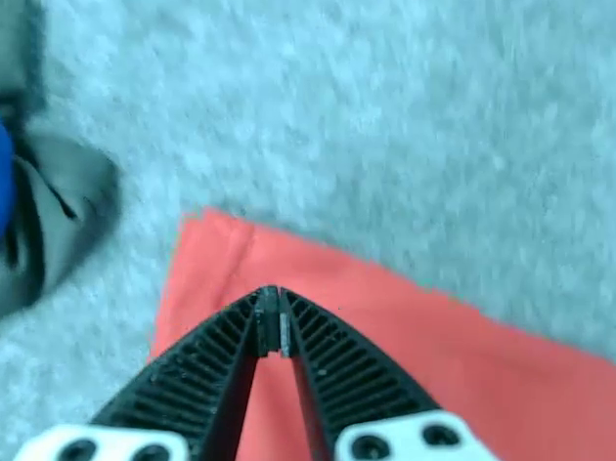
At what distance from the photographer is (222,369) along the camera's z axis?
0.310 feet

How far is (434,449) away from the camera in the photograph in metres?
0.074

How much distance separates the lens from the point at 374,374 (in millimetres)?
93

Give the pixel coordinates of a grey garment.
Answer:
(53,212)

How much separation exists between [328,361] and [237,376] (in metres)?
0.020

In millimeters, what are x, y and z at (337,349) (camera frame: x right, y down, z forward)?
(7, 26, 99)

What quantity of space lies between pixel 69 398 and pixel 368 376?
0.484ft

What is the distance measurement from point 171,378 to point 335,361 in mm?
34

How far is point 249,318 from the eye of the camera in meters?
0.114

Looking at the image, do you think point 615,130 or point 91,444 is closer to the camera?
point 91,444

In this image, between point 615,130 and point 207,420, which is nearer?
point 207,420

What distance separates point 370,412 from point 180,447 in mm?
34

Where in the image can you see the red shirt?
[404,358]

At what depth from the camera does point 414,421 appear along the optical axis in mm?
78

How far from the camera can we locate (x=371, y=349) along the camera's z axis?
0.099 meters

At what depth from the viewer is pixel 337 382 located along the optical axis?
0.298 ft

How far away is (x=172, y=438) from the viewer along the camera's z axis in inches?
2.86

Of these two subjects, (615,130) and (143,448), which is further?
(615,130)

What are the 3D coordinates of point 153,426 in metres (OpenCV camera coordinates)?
(-0.028, 0.035, 0.079)
